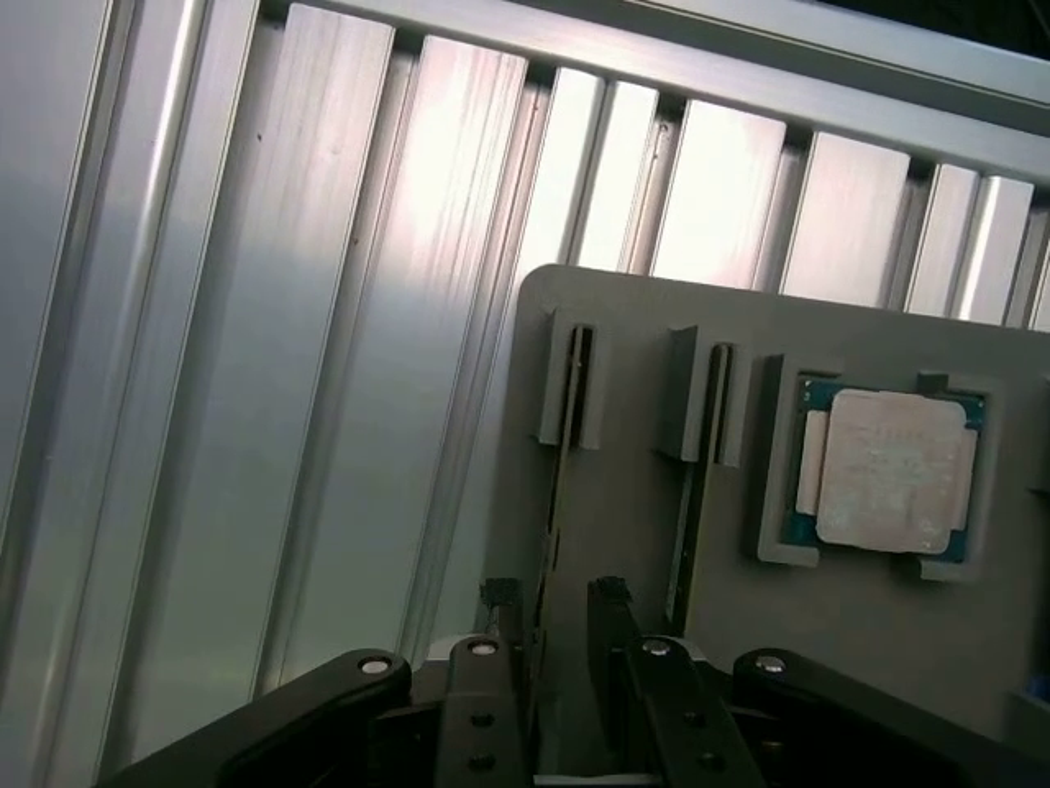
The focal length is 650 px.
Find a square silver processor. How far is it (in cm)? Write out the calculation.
Location: (894, 475)
Edges: (885, 550), (905, 395)
Apparent span = √((905 - 885)² + (550 - 395)²) = 156 px
Actual span ≈ 4.3 cm
Distance from the camera = focal length · actual span / apparent span = 650 · 4.3 / 156 = 17.9 cm
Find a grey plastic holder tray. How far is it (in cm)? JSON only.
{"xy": [650, 417], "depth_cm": 18.6}
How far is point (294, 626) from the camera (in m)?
0.191
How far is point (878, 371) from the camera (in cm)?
18.7
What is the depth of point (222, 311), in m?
0.189
